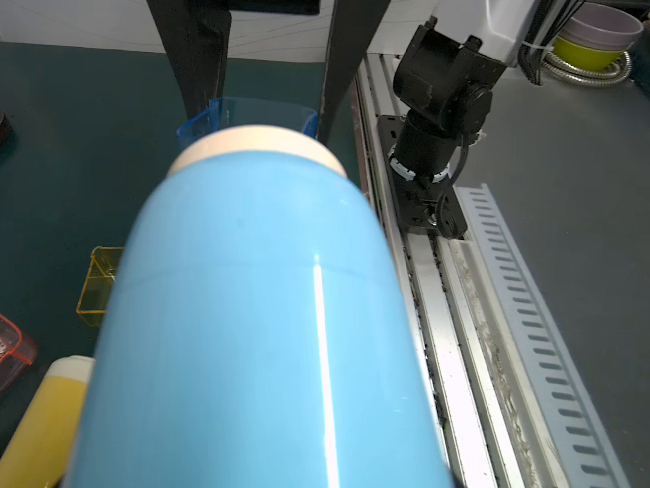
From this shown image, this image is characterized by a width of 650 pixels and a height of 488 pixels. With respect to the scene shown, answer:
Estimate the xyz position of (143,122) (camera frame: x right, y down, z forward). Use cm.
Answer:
(-25.1, -15.8, 41.5)

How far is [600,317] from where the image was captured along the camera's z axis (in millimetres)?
351

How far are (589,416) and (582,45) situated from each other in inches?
22.42

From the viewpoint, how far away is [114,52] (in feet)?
1.696

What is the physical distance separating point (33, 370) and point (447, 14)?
437 millimetres

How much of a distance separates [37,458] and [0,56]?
0.661 m

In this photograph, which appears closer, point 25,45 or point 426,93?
point 426,93

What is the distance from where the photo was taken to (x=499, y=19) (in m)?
0.286

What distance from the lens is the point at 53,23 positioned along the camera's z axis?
1.727 ft

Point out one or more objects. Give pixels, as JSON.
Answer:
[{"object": "blue sharpener", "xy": [256, 319]}]

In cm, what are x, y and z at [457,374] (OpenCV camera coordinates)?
(10.1, 9.5, 29.8)

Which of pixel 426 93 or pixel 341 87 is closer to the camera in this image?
pixel 341 87

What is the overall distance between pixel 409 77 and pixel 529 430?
0.934 feet

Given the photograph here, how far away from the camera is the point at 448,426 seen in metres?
0.275

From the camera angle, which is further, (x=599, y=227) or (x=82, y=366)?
(x=599, y=227)

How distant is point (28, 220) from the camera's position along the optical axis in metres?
0.296

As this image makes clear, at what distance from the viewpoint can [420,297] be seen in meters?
0.337

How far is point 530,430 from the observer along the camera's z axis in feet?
0.921
